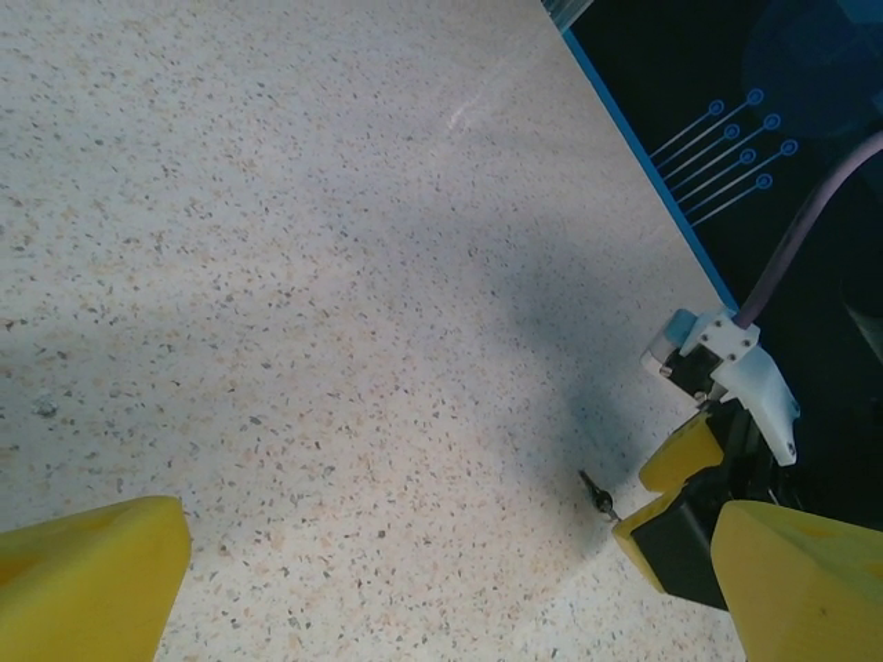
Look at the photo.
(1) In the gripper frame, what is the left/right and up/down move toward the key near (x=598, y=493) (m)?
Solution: It's 0.094 m to the right and 0.171 m down in the gripper's frame.
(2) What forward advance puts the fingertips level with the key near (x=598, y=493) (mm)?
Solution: Still 187 mm.
